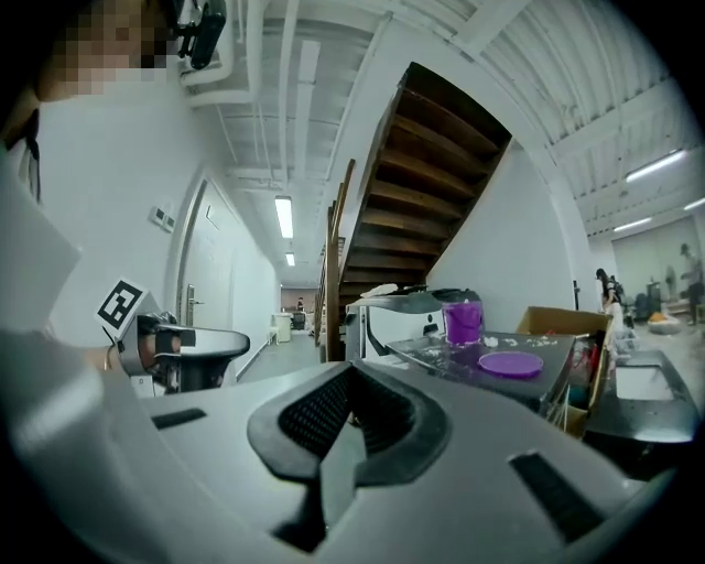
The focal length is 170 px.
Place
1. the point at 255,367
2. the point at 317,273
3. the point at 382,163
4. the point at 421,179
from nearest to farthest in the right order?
1. the point at 382,163
2. the point at 421,179
3. the point at 255,367
4. the point at 317,273

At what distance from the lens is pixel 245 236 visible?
2.214 meters

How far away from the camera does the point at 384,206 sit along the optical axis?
1509mm

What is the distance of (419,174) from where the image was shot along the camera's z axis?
4.090 ft

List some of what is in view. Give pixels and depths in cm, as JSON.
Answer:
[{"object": "tub", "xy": [463, 323], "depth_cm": 57.0}]

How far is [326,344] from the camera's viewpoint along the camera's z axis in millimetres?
1924

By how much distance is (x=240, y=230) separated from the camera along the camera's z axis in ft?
6.601

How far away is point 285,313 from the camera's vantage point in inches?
178.65

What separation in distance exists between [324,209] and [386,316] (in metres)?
2.022

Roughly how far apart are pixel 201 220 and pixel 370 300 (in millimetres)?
1522

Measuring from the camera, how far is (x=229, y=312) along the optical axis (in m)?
1.722

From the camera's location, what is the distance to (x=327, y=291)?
2004mm

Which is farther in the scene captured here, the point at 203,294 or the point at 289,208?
the point at 289,208

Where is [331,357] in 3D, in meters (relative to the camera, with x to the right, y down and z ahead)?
(-0.255, 0.957, 1.898)

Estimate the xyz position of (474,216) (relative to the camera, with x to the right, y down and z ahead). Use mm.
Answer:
(1351, -689, 1536)

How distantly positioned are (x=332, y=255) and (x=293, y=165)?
3.638 feet

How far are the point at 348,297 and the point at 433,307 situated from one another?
139.5 cm

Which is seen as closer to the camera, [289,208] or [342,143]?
[342,143]
